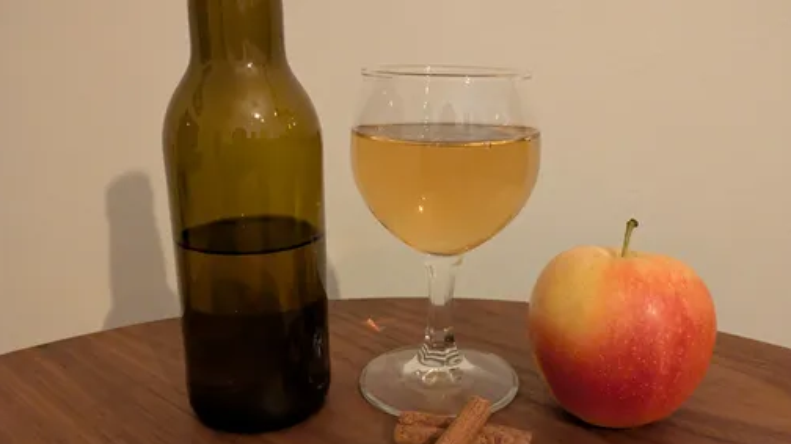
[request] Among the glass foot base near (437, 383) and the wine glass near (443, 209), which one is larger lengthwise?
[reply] The wine glass.
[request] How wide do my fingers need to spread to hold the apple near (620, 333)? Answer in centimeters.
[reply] About 7.3cm.
